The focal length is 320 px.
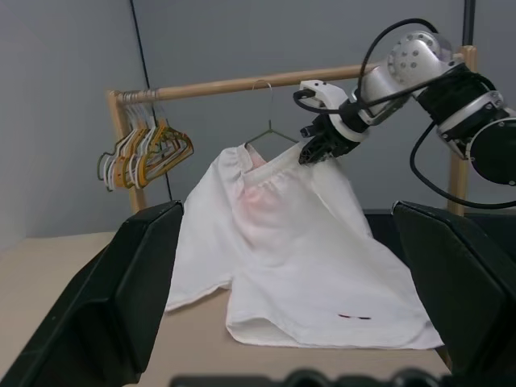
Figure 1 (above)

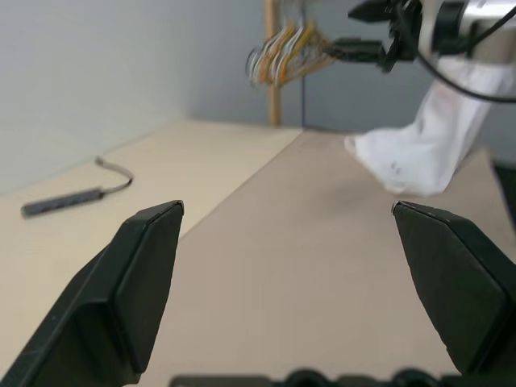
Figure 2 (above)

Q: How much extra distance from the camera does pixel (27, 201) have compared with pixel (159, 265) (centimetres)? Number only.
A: 46.7
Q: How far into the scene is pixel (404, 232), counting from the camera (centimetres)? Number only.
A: 9.8
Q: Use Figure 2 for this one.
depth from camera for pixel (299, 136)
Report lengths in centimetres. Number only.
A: 78.8
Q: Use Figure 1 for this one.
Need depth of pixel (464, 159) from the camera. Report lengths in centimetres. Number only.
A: 35.7
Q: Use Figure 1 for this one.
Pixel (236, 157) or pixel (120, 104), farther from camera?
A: pixel (120, 104)
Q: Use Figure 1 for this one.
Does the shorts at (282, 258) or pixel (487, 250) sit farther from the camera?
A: shorts at (282, 258)
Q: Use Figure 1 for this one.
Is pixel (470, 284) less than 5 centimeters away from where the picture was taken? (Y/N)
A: N
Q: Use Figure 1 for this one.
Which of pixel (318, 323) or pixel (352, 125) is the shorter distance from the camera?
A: pixel (318, 323)
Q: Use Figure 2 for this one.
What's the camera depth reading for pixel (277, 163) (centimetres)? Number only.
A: 64.1
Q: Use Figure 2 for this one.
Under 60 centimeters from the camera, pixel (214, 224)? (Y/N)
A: Y
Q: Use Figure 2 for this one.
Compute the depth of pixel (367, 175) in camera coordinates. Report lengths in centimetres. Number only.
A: 56.2
